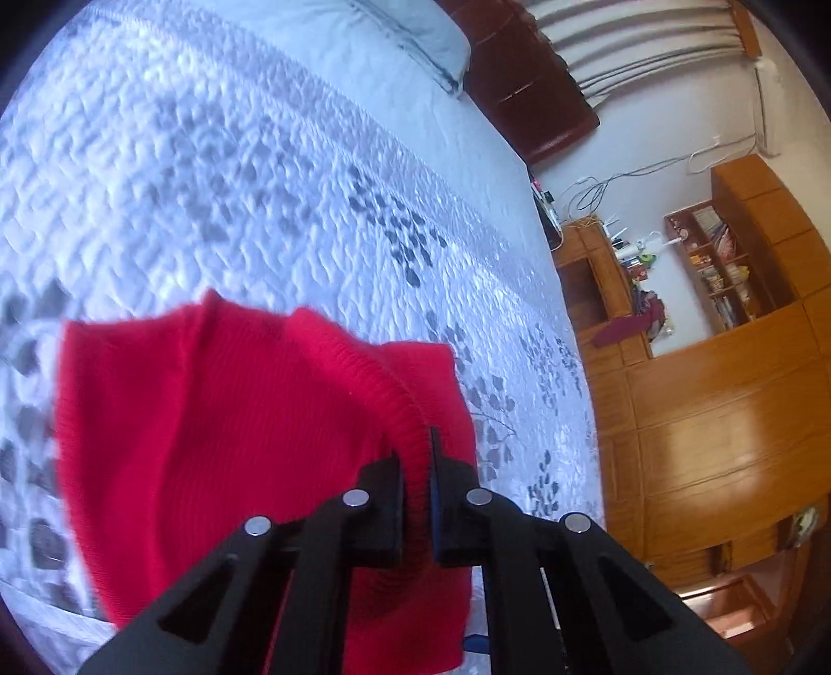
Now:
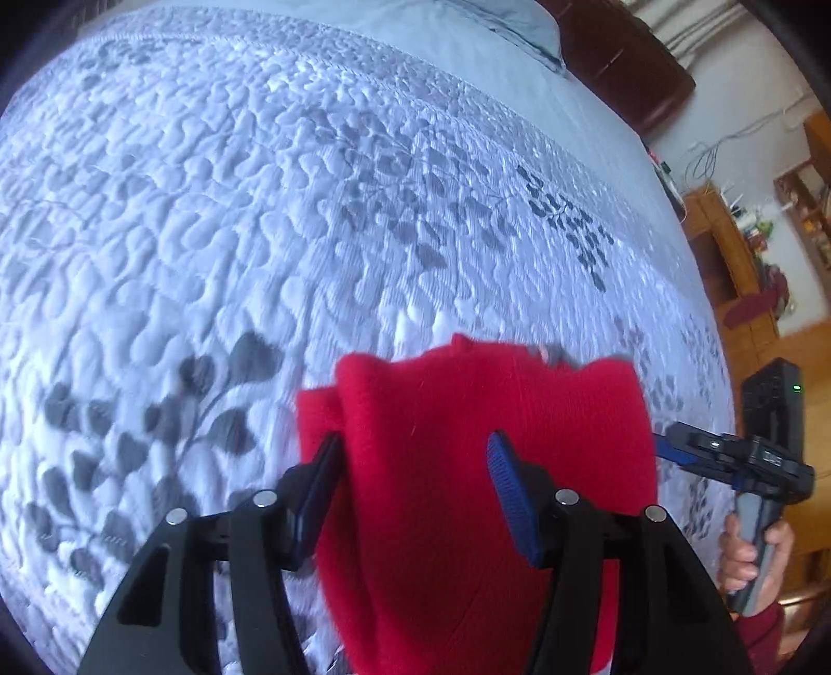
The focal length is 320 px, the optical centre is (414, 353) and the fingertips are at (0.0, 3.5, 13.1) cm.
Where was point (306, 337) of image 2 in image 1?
[89, 287]
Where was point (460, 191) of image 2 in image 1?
[272, 181]
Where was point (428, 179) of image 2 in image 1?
[243, 168]
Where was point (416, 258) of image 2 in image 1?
[200, 233]
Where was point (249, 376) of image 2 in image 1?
[45, 314]
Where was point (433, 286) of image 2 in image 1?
[207, 258]
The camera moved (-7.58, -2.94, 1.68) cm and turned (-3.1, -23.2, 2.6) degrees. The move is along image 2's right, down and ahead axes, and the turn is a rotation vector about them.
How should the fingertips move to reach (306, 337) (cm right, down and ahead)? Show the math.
Match in image 1: (89, 287)
Lens distortion: too large to triangulate
Depth by eye ≈ 15.0 cm
Right of the camera ≈ -5.3 cm
Down from the camera ≈ -0.8 cm
Offset = (right, down, depth) − fingertips = (-5.3, -0.8, 15.0) − (0.0, 3.5, 13.1) = (-5.3, -4.3, 1.9) cm
Would the fingertips close on that exact spot? no
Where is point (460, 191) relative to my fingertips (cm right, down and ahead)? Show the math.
Match in image 1: (272, 181)
Lens distortion: too large to triangulate
Depth by eye ≈ 25.4 cm
Right of the camera ≈ 4.1 cm
Down from the camera ≈ -14.3 cm
Offset = (right, down, depth) − fingertips = (4.1, -14.3, 25.4) − (0.0, 3.5, 13.1) = (4.1, -17.8, 12.3) cm
Would the fingertips close on that exact spot? no
